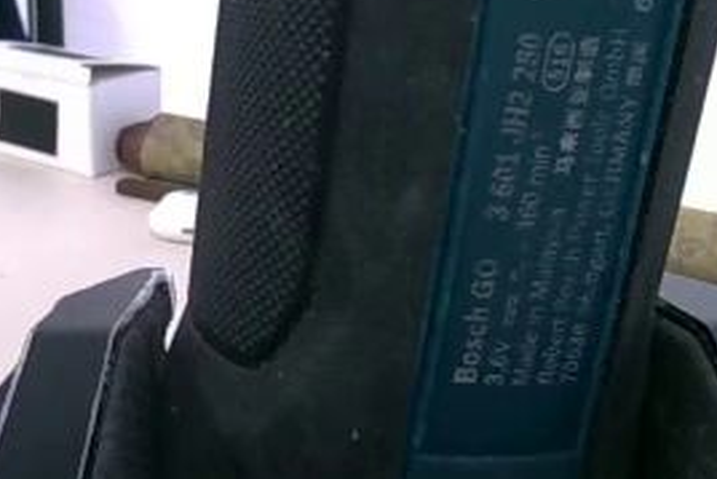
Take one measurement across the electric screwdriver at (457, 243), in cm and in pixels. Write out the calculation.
Real size: about 3.3 cm
Opposite edges: (198, 210), (662, 269)
Size in the image = sqrt((662 - 198)^2 + (269 - 210)^2) = 468 px
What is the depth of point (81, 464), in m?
0.066
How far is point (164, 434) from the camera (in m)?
0.083
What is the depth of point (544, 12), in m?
0.064
